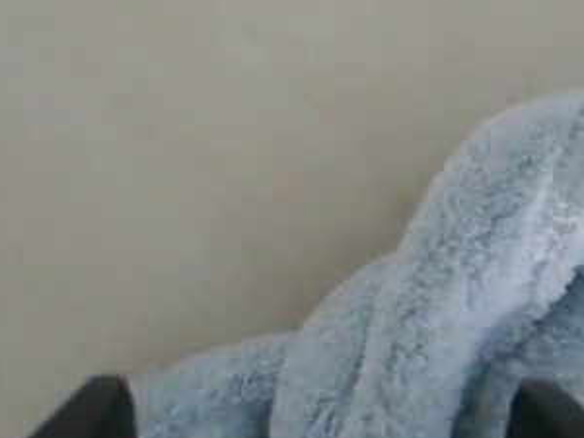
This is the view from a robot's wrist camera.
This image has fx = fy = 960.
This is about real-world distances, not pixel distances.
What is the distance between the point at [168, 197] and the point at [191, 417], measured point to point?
Best guess: 5 cm.
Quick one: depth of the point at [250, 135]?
Depth: 21 cm.
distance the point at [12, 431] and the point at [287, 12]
Straight line: 11 cm.
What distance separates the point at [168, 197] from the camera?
Depth: 21 cm.
